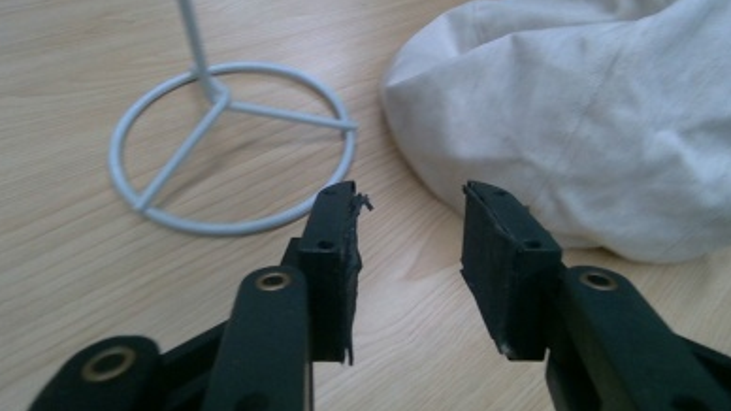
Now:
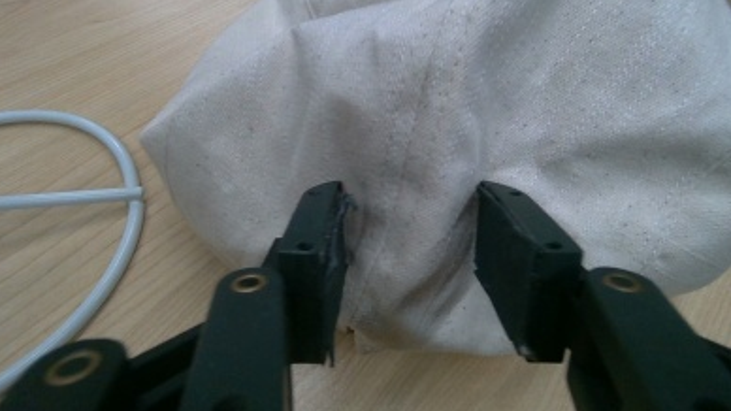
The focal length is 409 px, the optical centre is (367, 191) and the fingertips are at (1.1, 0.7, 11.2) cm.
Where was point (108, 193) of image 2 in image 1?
[334, 122]
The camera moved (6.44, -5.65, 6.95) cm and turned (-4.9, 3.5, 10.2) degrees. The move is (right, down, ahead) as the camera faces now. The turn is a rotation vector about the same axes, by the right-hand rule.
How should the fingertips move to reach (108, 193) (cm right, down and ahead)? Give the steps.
Match in image 1: (334, 122)
Lens distortion: small
Corrected for the turn = (334, 122) rotated by (4.9, -3.5, -10.2) degrees = (293, 94)
Disparity in x = 293 - 108 = 185 px
Pixels from centre = 293 - 367 = -74 px
Depth = (focal length * move right - pixels from centre * move ahead) / disparity = (409 * 6.44 - (-74) * 6.95) / 185 = (2633.96 - (-514.3)) / 185 = 3148.26 / 185 = 17.0 cm
Right of the camera = (x - centre x) * depth / focal length = (108 - 367) * 17.0 / 409 = -10.8 cm
Down from the camera = (y - centre y) * depth / focal length = (193 - 191) * 17.0 / 409 = 0.1 cm
Offset = (right, down, depth) - fingertips = (-10.8, 0.1, 17.0) - (1.1, 0.7, 11.2) = (-11.9, -0.6, 5.8) cm
Between the fingers? no
